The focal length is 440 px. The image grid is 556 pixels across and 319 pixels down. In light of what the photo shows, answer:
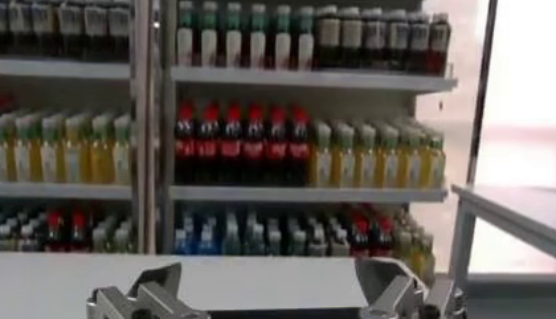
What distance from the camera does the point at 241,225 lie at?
1467 millimetres

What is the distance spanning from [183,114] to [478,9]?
1.274m

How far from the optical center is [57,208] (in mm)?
1389

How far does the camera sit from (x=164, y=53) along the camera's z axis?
4.120 ft

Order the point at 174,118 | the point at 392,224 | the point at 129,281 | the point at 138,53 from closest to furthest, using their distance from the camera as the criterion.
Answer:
the point at 129,281, the point at 138,53, the point at 174,118, the point at 392,224

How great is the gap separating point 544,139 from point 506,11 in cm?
61.3

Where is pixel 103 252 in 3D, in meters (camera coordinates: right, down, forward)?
(-0.538, 0.286, 1.321)

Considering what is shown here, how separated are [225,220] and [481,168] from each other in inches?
49.60

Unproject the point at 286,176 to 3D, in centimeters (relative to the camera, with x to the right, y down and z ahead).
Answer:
(2.5, 5.5, 137.7)

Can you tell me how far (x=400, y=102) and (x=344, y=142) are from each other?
1.520 feet

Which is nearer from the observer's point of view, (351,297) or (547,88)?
(351,297)

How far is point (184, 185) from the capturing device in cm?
130.8

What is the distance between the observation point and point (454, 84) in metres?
1.368

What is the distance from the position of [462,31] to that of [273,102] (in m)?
0.822

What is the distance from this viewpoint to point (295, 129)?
53.10 inches

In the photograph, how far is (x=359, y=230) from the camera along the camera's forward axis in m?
1.404

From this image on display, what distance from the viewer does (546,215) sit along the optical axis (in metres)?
0.980

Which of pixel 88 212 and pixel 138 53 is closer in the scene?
pixel 138 53

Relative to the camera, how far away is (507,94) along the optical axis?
78.98 inches

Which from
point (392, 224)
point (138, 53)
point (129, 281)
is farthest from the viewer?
point (392, 224)

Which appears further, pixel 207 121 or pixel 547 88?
pixel 547 88

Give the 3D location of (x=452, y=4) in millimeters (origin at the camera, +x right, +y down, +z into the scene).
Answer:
(680, -605, 1765)

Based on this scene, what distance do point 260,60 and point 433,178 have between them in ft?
2.161
